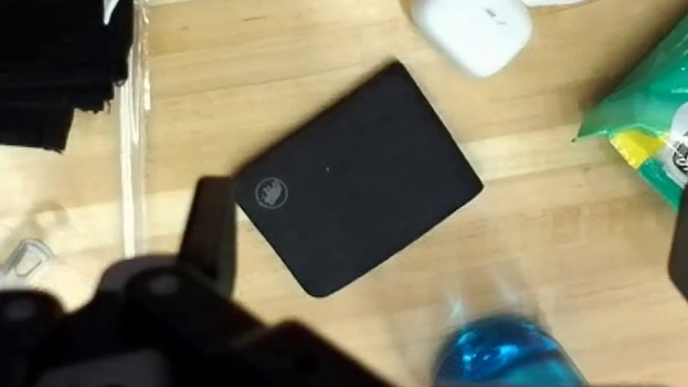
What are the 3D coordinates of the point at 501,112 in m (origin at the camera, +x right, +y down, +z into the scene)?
(0.090, -0.047, 0.467)

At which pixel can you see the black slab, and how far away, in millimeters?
[367,184], 454 millimeters

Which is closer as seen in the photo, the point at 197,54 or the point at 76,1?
the point at 76,1

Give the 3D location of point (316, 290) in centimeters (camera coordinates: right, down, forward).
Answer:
(-1.6, 5.5, 47.2)

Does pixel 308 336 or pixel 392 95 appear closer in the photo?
pixel 308 336

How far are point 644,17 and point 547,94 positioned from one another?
0.225 feet

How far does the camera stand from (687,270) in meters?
0.161

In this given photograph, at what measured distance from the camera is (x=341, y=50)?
1.438ft

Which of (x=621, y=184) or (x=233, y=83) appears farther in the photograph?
(x=621, y=184)

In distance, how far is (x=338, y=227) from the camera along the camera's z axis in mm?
461

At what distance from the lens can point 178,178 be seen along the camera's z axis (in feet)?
1.483

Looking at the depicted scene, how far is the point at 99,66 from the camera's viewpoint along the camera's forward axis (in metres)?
0.404

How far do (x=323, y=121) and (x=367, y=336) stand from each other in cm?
15.0

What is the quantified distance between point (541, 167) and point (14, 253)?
0.308 metres

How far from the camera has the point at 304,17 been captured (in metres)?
0.428

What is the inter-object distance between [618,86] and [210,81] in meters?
0.235

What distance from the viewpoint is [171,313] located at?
109 mm

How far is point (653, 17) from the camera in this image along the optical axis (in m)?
0.460
